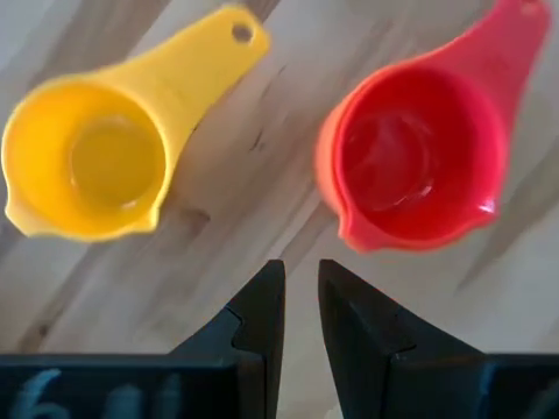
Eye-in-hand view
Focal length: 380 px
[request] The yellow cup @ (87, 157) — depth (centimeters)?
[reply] 19.8
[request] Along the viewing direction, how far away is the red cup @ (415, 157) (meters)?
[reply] 0.217
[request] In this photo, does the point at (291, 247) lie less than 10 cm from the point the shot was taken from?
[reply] no
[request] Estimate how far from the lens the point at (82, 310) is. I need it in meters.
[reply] 0.210
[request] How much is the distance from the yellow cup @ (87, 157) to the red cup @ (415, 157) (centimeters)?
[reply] 18.0
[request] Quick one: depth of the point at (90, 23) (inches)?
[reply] 7.6
